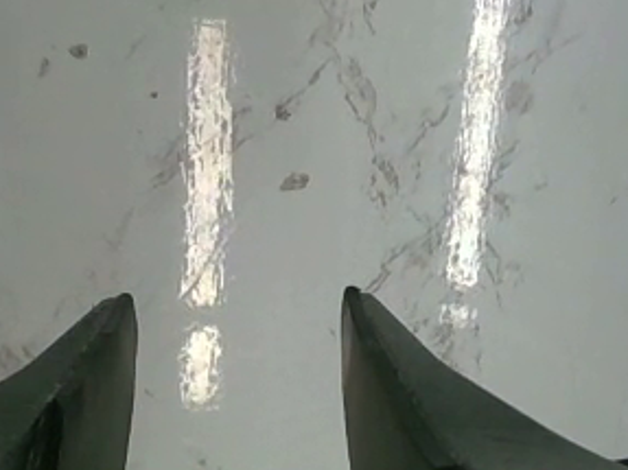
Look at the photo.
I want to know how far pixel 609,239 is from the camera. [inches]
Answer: 14.3
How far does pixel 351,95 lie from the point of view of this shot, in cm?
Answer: 29.6
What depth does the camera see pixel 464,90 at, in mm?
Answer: 314
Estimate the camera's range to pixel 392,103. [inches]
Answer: 12.0
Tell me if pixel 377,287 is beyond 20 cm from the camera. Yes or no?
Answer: yes
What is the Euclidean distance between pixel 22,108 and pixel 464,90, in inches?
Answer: 6.1
